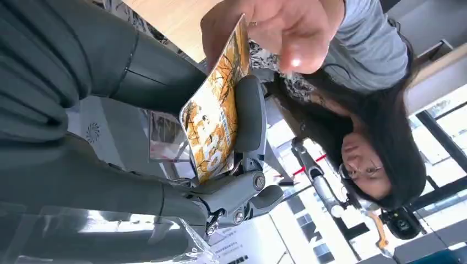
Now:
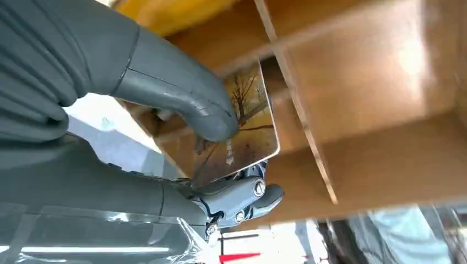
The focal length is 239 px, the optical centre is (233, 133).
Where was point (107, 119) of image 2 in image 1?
out of view
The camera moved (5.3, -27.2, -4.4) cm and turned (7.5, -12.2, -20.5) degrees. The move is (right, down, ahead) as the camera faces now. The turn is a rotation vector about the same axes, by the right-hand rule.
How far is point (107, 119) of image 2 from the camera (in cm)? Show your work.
Match in image 1: out of view, so can't triangulate
Estimated depth ~ 24.6 cm
